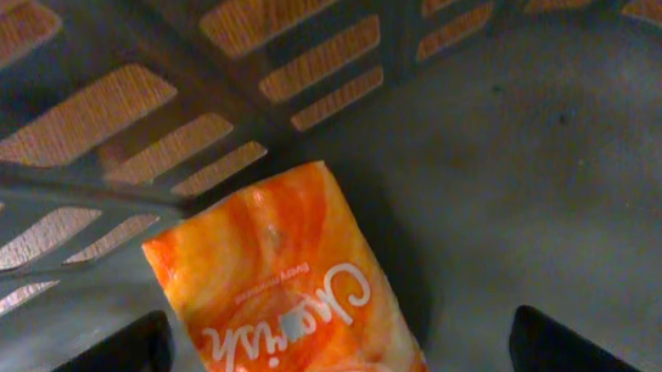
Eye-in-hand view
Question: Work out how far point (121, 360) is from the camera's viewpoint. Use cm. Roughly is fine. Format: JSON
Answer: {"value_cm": 8}

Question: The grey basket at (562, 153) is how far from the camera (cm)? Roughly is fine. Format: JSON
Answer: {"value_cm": 11}

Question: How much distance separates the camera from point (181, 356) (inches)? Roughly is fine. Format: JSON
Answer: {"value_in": 5}

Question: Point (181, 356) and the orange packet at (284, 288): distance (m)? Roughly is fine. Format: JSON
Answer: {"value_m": 0.06}

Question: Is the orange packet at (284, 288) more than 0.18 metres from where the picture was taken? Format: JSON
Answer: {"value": false}

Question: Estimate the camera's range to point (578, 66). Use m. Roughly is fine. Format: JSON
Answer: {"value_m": 0.11}

